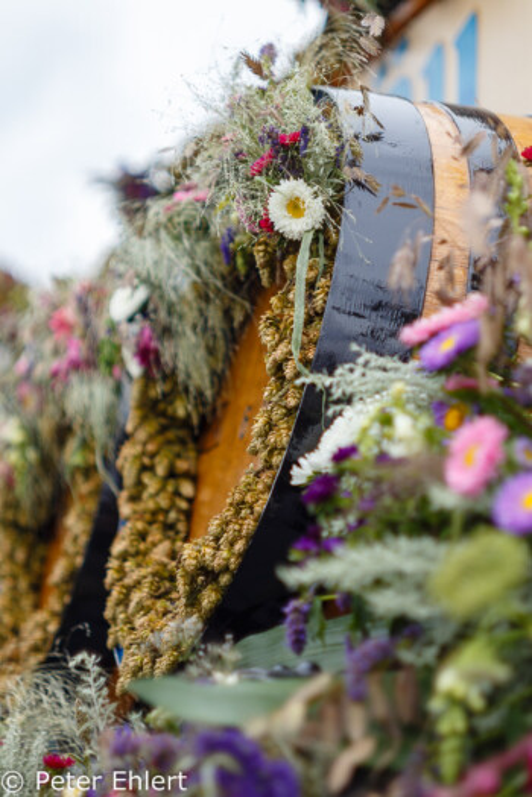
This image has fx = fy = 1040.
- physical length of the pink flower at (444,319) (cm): 7.5
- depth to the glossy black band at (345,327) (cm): 97.9
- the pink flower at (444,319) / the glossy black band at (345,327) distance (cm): 17.6
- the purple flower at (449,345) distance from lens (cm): 79.1
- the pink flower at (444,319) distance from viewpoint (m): 0.815
